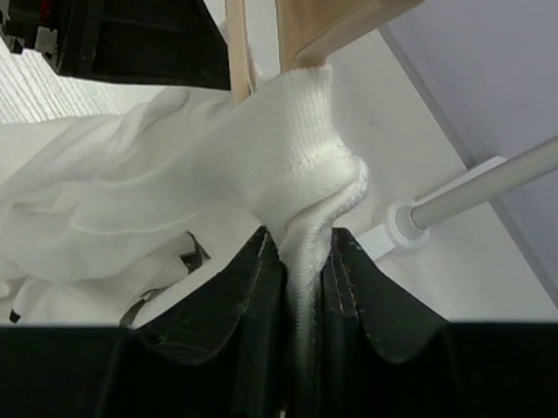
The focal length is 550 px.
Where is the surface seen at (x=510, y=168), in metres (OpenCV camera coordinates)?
(0.189, -0.033, 0.436)

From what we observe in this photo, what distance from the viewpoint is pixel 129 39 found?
217mm

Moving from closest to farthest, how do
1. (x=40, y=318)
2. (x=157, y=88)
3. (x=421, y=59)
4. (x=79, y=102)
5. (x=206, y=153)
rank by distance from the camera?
(x=206, y=153) < (x=40, y=318) < (x=79, y=102) < (x=157, y=88) < (x=421, y=59)

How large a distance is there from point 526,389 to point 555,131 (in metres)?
0.641

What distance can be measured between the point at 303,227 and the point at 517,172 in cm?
36.6

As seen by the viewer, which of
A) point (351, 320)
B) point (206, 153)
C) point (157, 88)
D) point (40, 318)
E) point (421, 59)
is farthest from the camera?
point (421, 59)

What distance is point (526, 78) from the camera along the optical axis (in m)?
0.584

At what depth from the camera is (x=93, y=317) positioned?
1.378 feet

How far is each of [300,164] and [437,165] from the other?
0.560 m

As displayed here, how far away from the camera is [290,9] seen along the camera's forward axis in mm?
111

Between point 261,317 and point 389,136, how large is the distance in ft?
1.850

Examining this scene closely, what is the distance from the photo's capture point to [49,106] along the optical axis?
46.6cm

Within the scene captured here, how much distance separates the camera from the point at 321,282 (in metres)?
0.112

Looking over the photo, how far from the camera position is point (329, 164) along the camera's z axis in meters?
0.117

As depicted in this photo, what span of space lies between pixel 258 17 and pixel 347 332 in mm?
558

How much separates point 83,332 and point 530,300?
2.313 ft

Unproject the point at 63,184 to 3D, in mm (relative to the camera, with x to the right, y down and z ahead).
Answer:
(-158, -19, 408)

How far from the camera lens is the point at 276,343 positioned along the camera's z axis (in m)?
0.098

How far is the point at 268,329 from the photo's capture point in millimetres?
85

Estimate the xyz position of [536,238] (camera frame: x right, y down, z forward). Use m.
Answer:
(0.328, 0.037, 0.686)

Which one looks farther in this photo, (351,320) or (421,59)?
(421,59)

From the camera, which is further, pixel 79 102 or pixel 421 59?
pixel 421 59

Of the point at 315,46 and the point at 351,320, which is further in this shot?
the point at 315,46
